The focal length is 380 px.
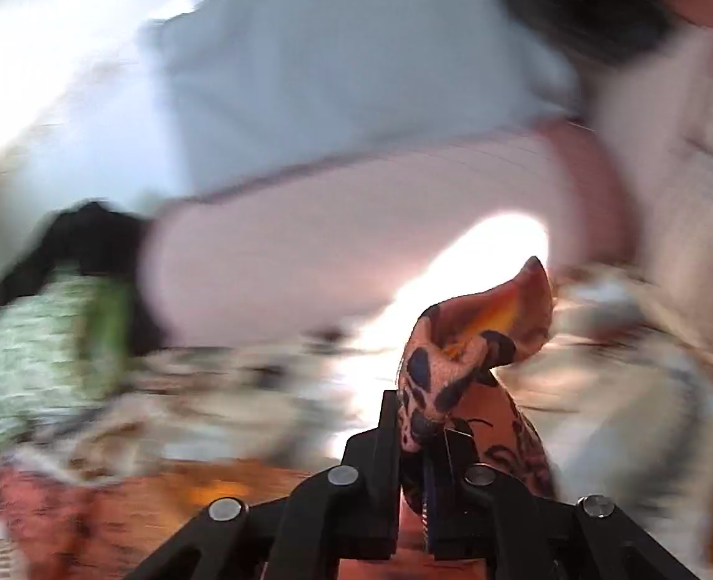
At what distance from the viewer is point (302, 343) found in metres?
0.52

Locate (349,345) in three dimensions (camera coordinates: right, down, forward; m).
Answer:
(-0.010, 0.072, 0.493)

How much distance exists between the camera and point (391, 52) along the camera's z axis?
47.7cm

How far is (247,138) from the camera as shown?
548 mm

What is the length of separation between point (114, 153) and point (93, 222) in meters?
0.28

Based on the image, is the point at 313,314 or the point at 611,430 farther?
the point at 313,314

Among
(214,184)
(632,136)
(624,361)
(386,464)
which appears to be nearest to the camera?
(386,464)

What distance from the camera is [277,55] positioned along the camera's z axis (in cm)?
49.5

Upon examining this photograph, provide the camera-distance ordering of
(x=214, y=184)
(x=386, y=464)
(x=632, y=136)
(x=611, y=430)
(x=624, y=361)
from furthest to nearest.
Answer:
(x=214, y=184)
(x=632, y=136)
(x=624, y=361)
(x=611, y=430)
(x=386, y=464)

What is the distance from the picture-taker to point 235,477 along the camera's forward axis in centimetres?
37.5

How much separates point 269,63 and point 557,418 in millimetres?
601

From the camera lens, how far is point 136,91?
25.53 inches

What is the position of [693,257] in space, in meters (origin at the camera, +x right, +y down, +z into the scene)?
(0.392, -0.041, 0.318)

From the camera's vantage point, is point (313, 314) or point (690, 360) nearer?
point (690, 360)

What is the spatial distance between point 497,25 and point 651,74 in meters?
0.25

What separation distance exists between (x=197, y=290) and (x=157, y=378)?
0.553ft

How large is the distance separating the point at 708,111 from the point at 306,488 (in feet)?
1.85

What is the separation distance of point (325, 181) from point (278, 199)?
0.245 feet

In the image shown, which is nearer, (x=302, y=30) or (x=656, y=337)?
(x=656, y=337)

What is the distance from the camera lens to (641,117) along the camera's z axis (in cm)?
41.8

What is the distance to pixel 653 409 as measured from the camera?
0.28 metres

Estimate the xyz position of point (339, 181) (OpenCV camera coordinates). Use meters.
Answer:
(-0.026, -0.155, 0.534)

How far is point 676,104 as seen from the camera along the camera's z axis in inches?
13.52
